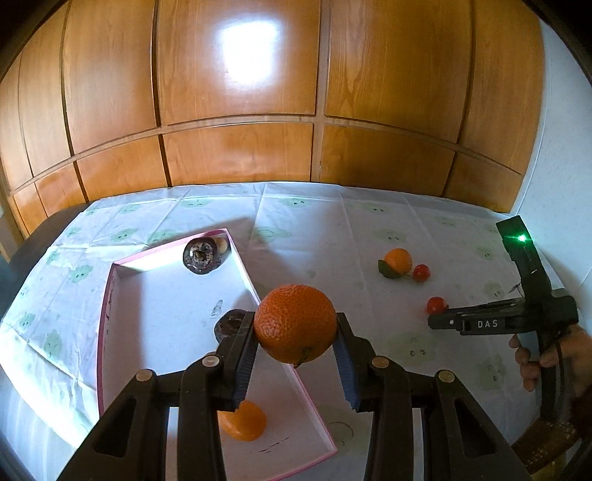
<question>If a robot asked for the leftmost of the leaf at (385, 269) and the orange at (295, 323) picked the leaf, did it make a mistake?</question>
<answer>Yes</answer>
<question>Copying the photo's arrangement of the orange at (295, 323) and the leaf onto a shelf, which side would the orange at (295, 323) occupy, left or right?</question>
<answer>Left</answer>
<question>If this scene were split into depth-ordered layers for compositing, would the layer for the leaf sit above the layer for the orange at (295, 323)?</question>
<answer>No</answer>
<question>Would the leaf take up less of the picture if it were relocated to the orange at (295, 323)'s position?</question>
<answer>No</answer>
